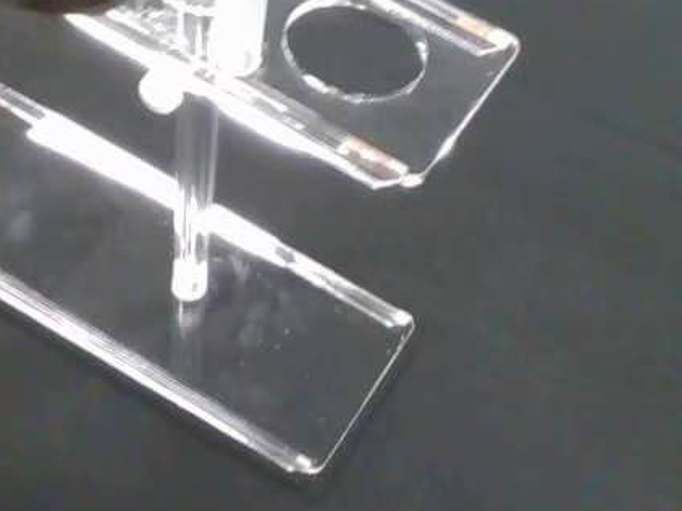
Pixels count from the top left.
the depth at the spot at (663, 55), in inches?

24.7 inches

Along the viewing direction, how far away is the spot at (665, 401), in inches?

18.7 inches

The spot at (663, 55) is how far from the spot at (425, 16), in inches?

13.8 inches

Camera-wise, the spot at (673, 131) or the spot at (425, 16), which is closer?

The spot at (425, 16)

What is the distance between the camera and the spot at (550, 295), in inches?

19.7 inches

